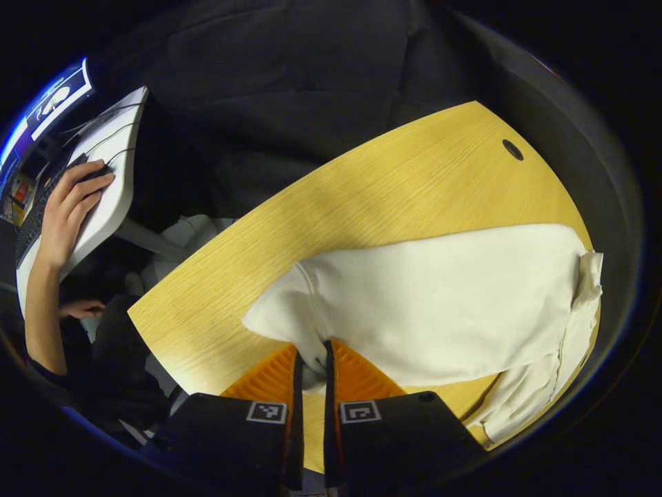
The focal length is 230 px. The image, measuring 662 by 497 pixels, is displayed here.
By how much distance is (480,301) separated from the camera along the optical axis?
0.581 feet

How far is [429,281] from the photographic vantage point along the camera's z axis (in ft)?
0.581

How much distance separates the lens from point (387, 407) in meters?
0.062

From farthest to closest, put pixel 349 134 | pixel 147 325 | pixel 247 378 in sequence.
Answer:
pixel 349 134 → pixel 147 325 → pixel 247 378

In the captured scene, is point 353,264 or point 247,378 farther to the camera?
point 353,264

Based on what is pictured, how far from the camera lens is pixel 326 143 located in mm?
682

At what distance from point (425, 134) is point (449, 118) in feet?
0.336

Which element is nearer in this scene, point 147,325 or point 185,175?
point 147,325

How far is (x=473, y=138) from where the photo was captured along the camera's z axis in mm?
253

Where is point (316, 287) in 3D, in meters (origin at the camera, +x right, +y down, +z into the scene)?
(-0.010, 0.033, 0.161)

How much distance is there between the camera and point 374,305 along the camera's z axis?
0.543 feet

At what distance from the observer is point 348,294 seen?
16.4 cm

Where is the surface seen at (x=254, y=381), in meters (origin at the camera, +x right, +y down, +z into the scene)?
(-0.037, 0.075, 0.087)

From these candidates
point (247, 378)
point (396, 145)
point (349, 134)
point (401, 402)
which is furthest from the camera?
point (349, 134)

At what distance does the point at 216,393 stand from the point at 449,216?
0.968ft

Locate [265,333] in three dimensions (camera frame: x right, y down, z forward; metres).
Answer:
(-0.049, 0.073, 0.150)

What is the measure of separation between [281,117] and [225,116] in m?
0.173

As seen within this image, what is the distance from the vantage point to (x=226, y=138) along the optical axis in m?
0.594

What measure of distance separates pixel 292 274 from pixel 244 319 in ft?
0.186

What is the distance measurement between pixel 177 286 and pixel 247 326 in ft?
0.244

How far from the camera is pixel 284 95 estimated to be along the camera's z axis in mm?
470

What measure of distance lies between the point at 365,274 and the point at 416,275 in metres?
0.046

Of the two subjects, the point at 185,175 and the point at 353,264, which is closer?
the point at 353,264
